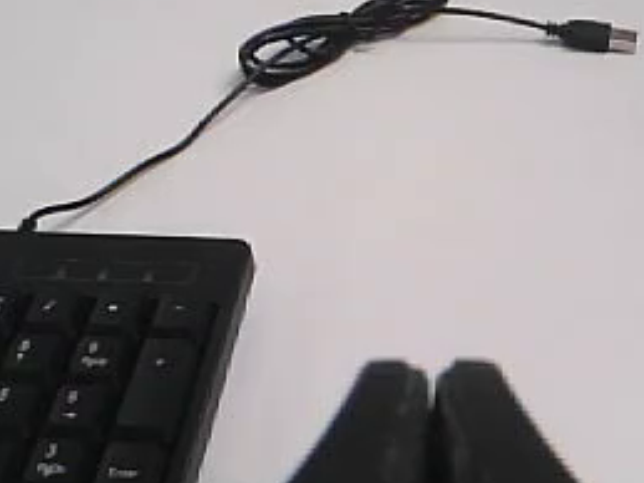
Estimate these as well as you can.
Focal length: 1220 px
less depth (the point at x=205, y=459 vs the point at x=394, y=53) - The point at x=205, y=459
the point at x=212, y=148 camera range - 19.1 in
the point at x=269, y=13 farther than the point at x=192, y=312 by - 8.3 in
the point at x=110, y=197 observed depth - 18.1 in
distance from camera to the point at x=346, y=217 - 17.4 in
